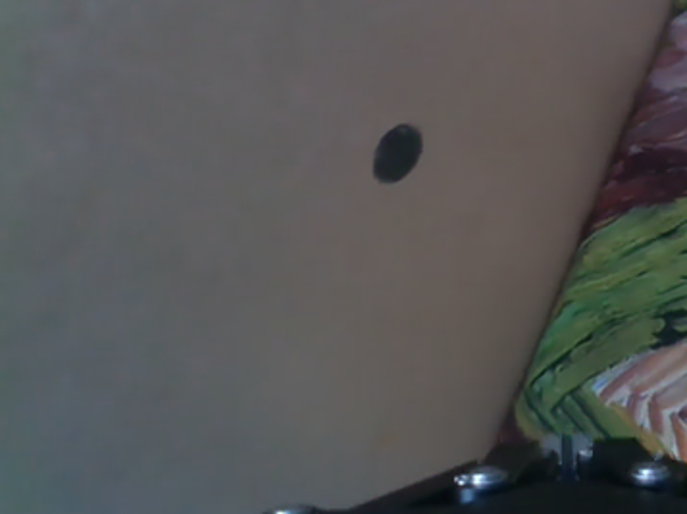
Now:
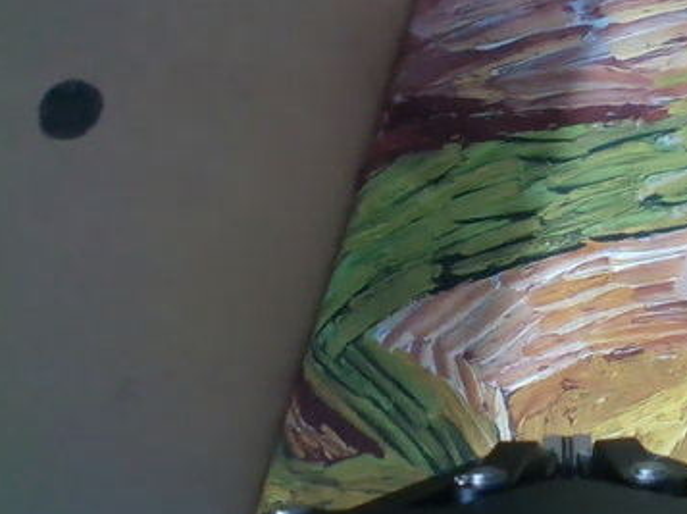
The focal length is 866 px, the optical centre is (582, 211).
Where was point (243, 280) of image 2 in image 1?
[485, 327]
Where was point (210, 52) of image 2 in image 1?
[506, 99]
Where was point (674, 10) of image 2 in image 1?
out of view
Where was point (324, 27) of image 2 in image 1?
[588, 76]
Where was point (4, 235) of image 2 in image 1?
[326, 279]
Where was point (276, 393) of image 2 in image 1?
[486, 442]
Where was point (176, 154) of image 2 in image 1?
[463, 200]
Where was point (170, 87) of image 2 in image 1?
[471, 133]
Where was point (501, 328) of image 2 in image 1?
out of view
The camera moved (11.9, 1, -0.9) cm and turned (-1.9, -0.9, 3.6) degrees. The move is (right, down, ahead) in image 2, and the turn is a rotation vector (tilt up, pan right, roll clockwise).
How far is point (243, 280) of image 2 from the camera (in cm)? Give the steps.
Match in image 1: (485, 327)
Lens distortion: small
Corrected for the turn = (485, 327) rotated by (1.9, 0.9, -3.6) degrees = (506, 303)
Disparity in x = 506 - 243 = 263 px
Pixels from centre = 506 - 582 = -76 px
Depth = (focal length * move right - pixels from centre * move ahead) / disparity = (866 * 11.9 - (-76) * (-0.9)) / 263 = (10305.4 - 68.4) / 263 = 10237 / 263 = 38.9 cm
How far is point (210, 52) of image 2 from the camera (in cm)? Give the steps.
Match in image 1: (506, 99)
Lens distortion: small
Corrected for the turn = (506, 99) rotated by (1.9, 0.9, -3.6) degrees = (512, 74)
Disparity in x = 512 - 210 = 302 px
Pixels from centre = 512 - 582 = -70 px
Depth = (focal length * move right - pixels from centre * move ahead) / disparity = (866 * 11.9 - (-70) * (-0.9)) / 302 = (10305.4 - 63) / 302 = 10242.4 / 302 = 33.9 cm
